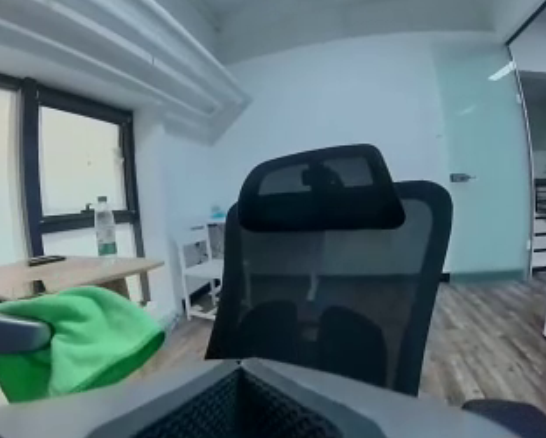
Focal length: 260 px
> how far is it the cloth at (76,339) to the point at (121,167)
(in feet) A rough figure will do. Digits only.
7
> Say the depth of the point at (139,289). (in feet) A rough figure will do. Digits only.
7
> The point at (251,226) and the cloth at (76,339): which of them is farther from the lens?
point at (251,226)
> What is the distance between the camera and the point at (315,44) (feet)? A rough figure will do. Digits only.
9
